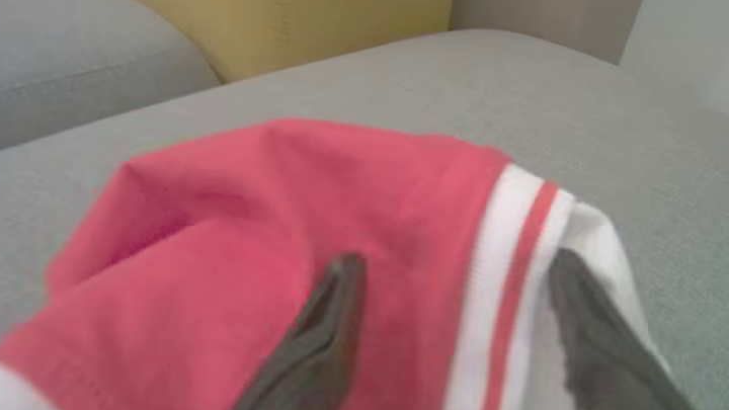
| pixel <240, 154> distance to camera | 11.8 centimetres. |
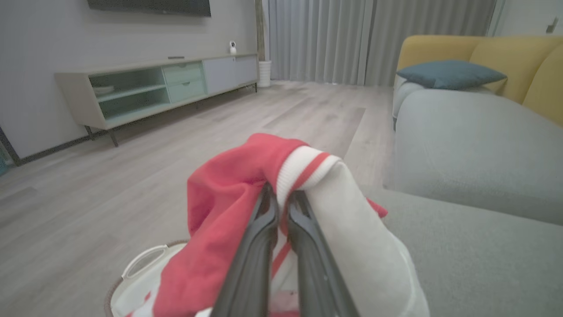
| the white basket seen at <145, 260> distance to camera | 55.2 centimetres. |
